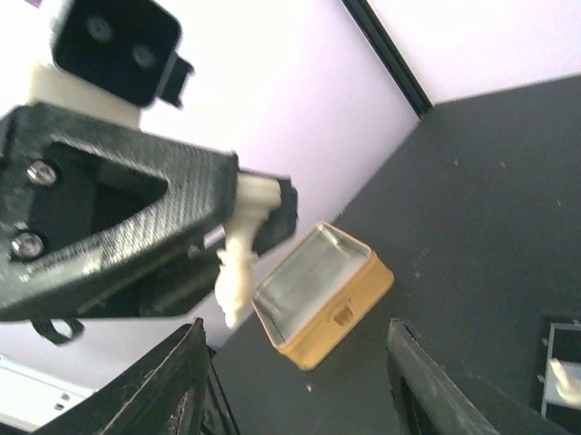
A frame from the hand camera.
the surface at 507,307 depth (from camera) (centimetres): 34.6
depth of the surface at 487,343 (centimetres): 33.5
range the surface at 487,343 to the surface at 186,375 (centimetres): 34.4
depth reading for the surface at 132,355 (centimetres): 68.0
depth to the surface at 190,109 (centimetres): 65.9
